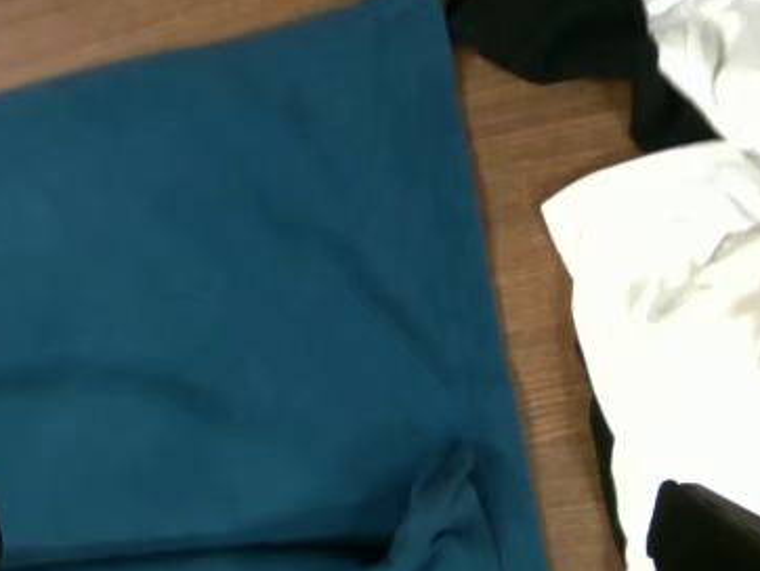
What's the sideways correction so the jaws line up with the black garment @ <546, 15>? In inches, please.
3.6 right
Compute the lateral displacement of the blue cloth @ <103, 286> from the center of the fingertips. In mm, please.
123 left
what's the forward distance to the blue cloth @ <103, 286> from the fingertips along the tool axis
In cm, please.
24.3
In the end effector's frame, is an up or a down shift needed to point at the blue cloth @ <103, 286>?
down
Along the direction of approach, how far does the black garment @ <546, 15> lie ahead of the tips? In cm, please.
25.1
